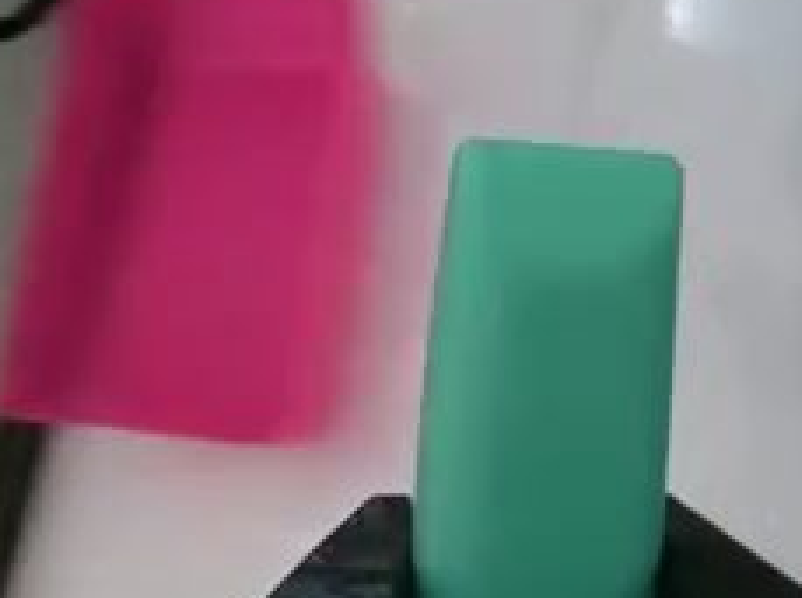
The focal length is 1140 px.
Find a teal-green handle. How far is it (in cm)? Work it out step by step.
Position in the image: (558, 253)
Edges: (420, 559), (654, 573)
Span in the image = √((654 − 420)² + (573 − 559)²) = 234 px
Physical span ≈ 1.7 cm
Depth = focal length × physical span ÷ span in the image = 1140 × 1.7 ÷ 234 = 8.3 cm
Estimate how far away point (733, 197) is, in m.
0.449
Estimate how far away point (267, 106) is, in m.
0.501
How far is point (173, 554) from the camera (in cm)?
47.4
